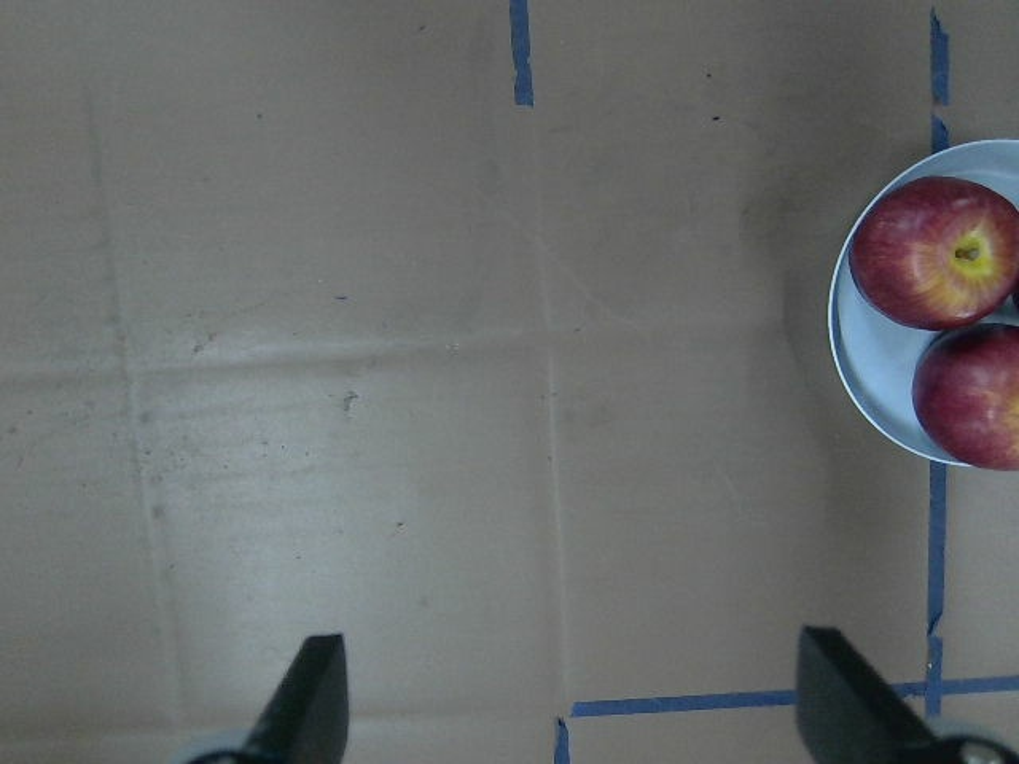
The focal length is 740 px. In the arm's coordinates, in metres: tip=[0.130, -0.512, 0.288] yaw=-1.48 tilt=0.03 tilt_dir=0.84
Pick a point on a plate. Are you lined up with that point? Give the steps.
Plate: pixel (876, 350)
Spot straight below the gripper: (544, 445)
Error right in the picture: about 0.194 m
Error up in the picture: about 0.055 m
Picture right, in the arm's axes = (cos(yaw), sin(yaw)) = (cos(-1.48), sin(-1.48)) = (0.091, -0.996)
Picture up, in the arm's axes = (-sin(yaw), cos(yaw)) = (0.996, 0.091)
Move = error right * picture right + error up * picture up = 0.194 * (0.091, -0.996) + 0.055 * (0.996, 0.091) = (0.072, -0.188) m
New position = tip + move = (0.130, -0.512) + (0.072, -0.188) = (0.202, -0.700) m
Length of the move = sqrt(0.072^2 + (-0.188)^2) = 0.201 m
Lined up (within 0.02 m)? 0.201 >= 0.02, so no
